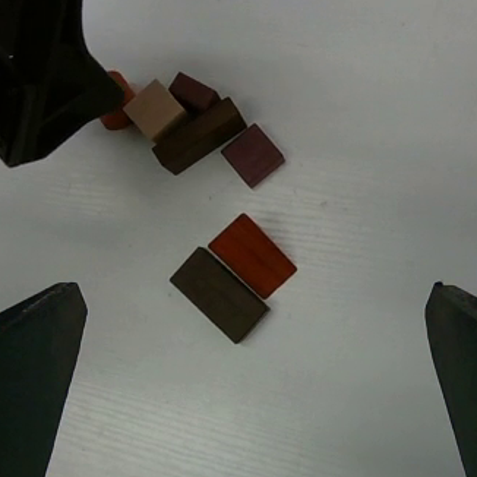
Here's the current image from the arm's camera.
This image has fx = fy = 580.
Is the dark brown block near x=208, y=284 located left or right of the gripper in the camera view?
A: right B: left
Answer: B
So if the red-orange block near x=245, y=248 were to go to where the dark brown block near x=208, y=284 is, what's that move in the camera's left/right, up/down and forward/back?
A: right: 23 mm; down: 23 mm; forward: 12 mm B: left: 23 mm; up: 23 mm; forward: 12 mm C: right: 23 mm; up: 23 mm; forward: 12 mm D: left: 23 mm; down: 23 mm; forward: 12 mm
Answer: D
